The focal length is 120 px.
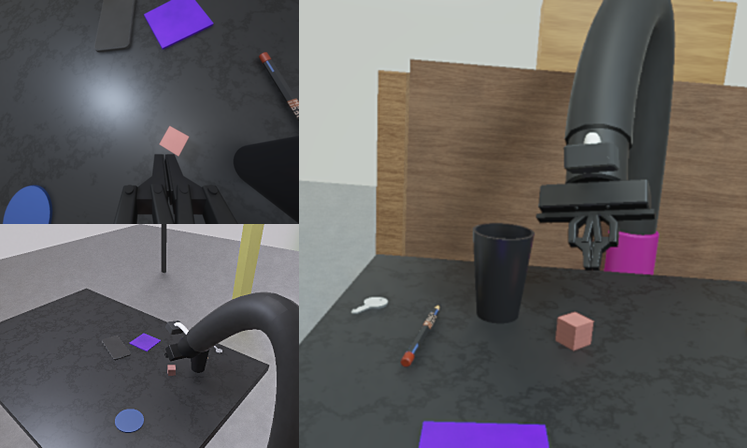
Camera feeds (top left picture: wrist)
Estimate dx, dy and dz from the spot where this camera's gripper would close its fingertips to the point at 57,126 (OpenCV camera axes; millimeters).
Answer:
(-178, -12, 123)

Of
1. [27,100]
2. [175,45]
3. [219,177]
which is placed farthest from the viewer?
[27,100]

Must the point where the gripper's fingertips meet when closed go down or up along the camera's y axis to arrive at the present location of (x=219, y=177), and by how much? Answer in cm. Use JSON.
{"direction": "down", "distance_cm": 4.3}

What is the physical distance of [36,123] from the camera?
0.228m

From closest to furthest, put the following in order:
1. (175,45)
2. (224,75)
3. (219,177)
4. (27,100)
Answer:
1. (219,177)
2. (224,75)
3. (175,45)
4. (27,100)

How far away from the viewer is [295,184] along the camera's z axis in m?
0.063

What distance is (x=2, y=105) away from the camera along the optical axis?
0.849ft

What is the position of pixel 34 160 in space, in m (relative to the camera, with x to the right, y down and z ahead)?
(-0.197, 0.084, 0.209)

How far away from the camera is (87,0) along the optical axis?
0.294m

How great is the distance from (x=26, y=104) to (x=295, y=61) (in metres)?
0.463

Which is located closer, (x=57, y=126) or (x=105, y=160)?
(x=105, y=160)

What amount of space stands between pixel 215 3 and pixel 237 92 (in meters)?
0.175

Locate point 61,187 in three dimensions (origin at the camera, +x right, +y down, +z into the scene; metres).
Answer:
(-0.137, 0.116, 0.187)

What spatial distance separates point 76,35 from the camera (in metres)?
0.268

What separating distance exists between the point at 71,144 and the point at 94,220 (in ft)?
0.376

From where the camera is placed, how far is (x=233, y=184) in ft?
0.478

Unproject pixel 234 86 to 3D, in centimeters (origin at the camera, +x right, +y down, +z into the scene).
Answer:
(12.3, -3.6, 17.4)

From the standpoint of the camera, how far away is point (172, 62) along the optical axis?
0.669 feet

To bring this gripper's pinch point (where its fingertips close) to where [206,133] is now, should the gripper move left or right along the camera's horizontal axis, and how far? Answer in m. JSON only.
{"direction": "right", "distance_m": 0.067}

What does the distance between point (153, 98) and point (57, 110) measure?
183 mm

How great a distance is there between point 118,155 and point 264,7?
33.3cm

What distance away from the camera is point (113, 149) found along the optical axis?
186mm

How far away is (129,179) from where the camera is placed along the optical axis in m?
0.170

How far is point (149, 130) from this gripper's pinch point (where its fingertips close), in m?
0.089

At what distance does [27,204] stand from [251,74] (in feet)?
1.282

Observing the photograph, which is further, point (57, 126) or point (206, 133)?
point (57, 126)
